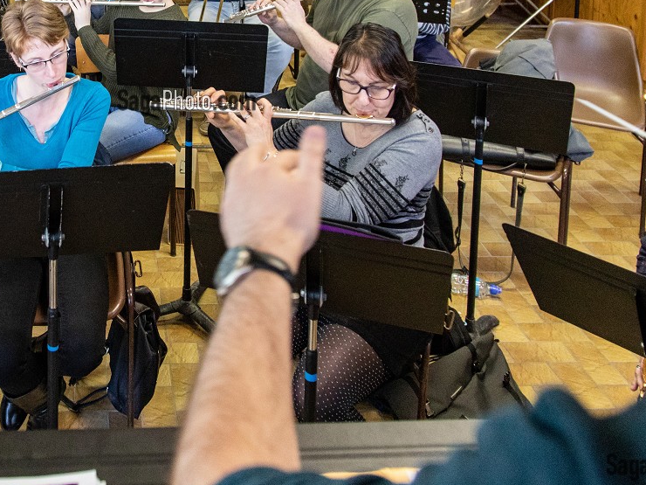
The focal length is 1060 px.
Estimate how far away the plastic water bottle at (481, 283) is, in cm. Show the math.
Edge pixels: (451, 281), (501, 288)
Real span ~ 19.5 cm
Span in the image = sqrt((501 - 451)**2 + (288 - 281)**2) = 50 px
Depth = focal length * real span / span in the image = 1060 * 19.5 / 50 = 413.4 cm
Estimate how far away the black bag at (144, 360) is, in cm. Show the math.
Edge pixels: (151, 290), (114, 408)
Real span ~ 36.0 cm
Span in the image = sqrt((151 - 114)**2 + (408 - 290)**2) = 124 px
Depth = focal length * real span / span in the image = 1060 * 36.0 / 124 = 307.7 cm
